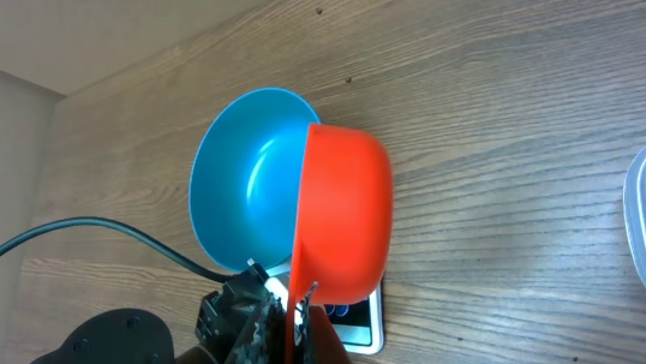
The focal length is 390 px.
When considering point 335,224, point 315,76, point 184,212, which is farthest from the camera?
point 184,212

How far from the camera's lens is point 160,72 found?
660mm

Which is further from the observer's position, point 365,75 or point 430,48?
point 365,75

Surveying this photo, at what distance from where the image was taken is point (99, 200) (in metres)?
0.687

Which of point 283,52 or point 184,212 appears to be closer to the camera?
point 283,52

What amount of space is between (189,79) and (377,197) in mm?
577

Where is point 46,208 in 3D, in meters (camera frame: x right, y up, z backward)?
(-0.602, -0.057, -0.807)

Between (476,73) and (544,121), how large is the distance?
7.4 centimetres

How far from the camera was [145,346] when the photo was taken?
0.202 m

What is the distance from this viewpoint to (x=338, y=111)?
1.427 ft

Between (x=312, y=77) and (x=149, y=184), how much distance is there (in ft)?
1.073

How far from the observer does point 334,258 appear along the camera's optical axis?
10.2cm

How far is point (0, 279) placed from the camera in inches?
31.38

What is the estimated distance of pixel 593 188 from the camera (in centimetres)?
29.4

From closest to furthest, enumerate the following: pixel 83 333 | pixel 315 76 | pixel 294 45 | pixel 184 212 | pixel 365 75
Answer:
pixel 83 333 < pixel 365 75 < pixel 315 76 < pixel 294 45 < pixel 184 212

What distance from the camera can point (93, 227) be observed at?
2.221 ft

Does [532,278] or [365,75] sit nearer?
[532,278]

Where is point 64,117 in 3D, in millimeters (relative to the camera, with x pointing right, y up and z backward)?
(-595, 149, -856)

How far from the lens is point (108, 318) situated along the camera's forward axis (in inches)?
8.20

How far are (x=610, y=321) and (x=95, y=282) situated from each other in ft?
2.252

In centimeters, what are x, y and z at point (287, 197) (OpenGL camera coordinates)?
(-3.7, -1.6, -40.0)

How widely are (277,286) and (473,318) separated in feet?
0.548

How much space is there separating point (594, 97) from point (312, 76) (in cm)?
27.8
